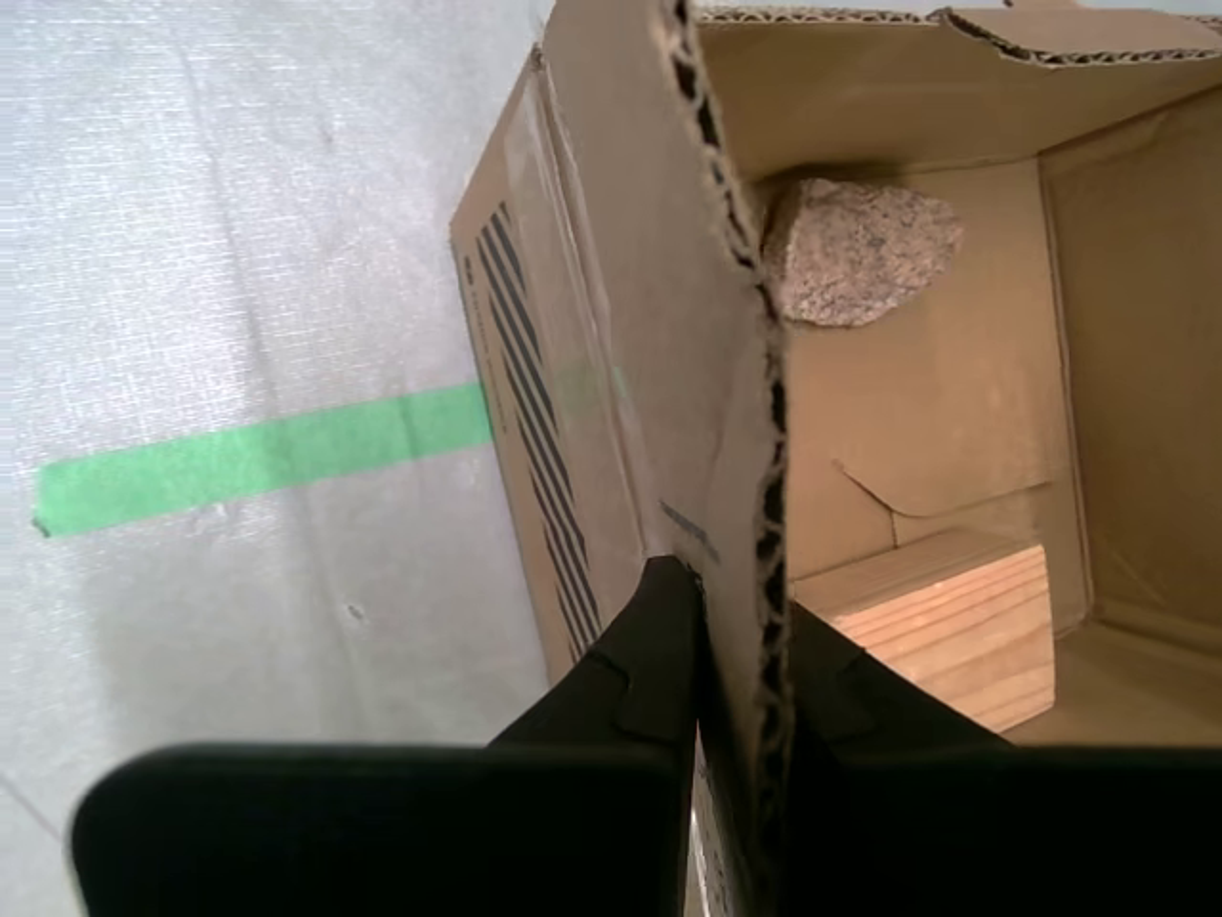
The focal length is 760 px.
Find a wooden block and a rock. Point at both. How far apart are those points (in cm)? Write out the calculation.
Wooden block: at (951, 610), depth ≈ 24.3 cm
Rock: at (854, 249), depth ≈ 24.0 cm
Difference in the image plane ≈ 12.0 cm
Depth difference = 24.3 - 24.0 = 0.3 cm
Total distance = √(difference in the image plane² + depth difference²) = √(12.0² + 0.3²) = 12.0 cm
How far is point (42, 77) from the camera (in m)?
0.188
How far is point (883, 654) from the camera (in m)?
0.234
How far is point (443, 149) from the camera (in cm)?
22.3
